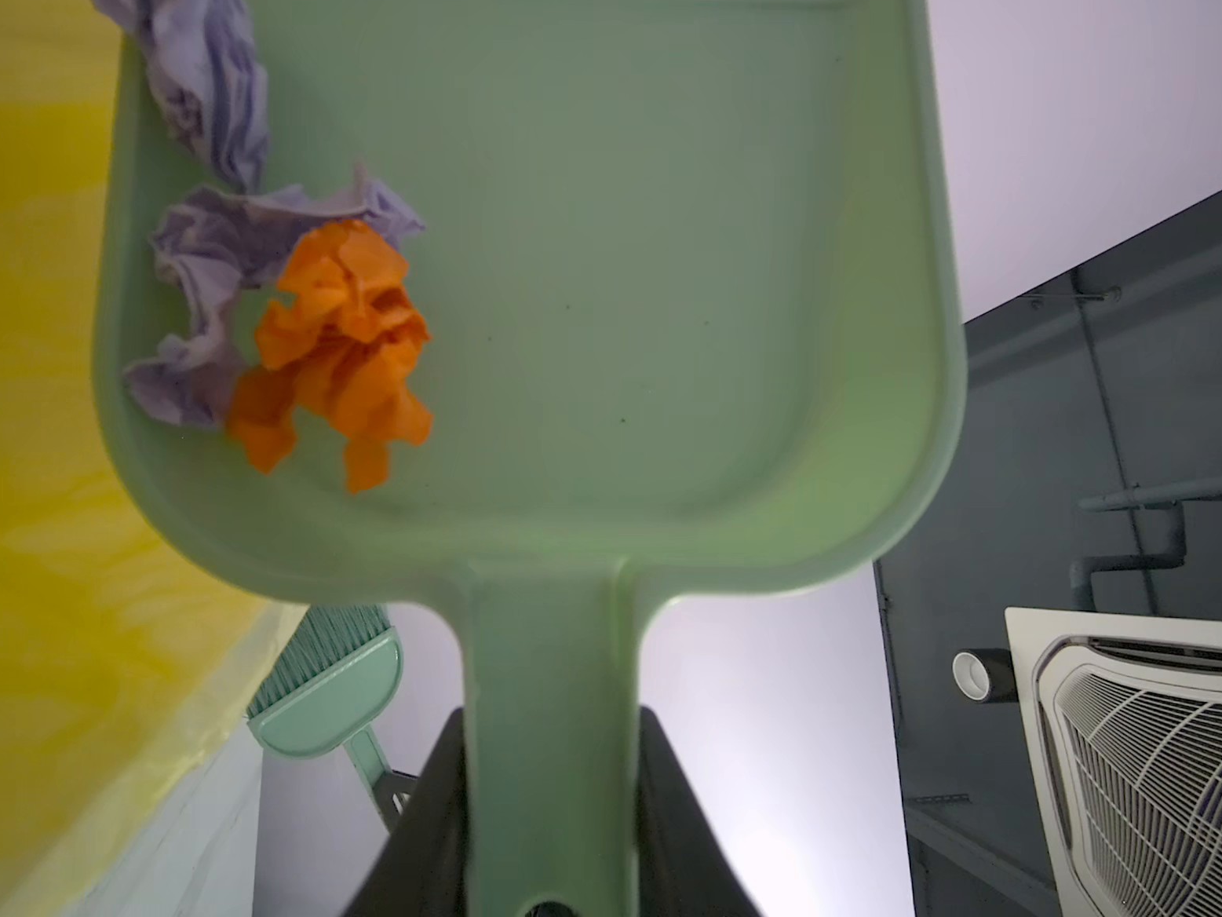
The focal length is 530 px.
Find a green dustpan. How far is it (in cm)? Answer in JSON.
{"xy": [659, 149], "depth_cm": 11.5}
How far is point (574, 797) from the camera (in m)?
0.07
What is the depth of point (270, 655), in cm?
12.1
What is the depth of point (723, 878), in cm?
6.2
